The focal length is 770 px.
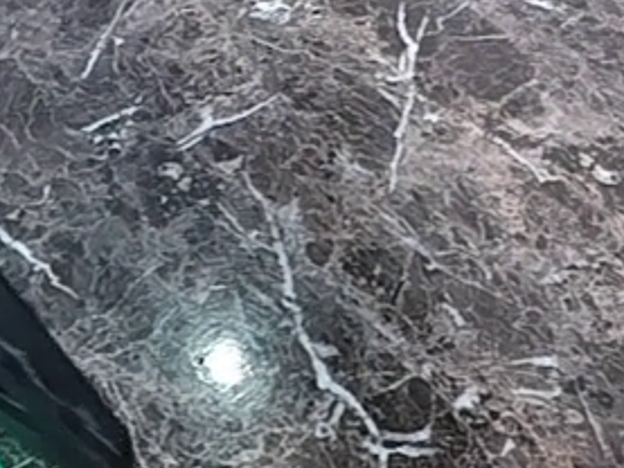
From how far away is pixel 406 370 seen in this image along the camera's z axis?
1.224ft

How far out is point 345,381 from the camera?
14.68 inches

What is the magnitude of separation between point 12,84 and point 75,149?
101mm

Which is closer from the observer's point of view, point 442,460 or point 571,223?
point 442,460

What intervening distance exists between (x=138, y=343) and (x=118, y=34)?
26.3 centimetres

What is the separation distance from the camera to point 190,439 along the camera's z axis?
363 millimetres

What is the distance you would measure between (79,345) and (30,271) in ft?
0.216

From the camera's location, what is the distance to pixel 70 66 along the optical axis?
53.8 centimetres

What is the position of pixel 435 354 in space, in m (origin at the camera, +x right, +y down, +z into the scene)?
(0.062, 0.059, 0.376)

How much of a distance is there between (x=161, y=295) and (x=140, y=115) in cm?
14.3

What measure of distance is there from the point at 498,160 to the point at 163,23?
0.267 m

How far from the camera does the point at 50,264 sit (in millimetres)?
435

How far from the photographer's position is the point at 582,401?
1.159 ft

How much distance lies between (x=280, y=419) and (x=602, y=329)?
0.170 metres

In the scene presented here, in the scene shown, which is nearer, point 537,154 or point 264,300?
point 264,300

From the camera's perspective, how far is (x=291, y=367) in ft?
1.247

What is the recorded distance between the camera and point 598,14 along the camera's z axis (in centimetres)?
51.1

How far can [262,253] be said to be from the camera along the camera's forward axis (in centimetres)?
42.2

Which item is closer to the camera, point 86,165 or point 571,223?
point 571,223

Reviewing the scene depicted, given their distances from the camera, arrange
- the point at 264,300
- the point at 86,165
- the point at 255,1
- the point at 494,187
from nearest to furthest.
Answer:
the point at 264,300 < the point at 494,187 < the point at 86,165 < the point at 255,1

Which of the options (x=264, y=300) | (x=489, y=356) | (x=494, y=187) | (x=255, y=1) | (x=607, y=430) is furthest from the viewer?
(x=255, y=1)

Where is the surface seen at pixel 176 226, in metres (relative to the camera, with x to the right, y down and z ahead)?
(-0.077, -0.005, 0.439)

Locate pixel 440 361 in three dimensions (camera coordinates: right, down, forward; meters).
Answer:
(0.064, 0.062, 0.374)
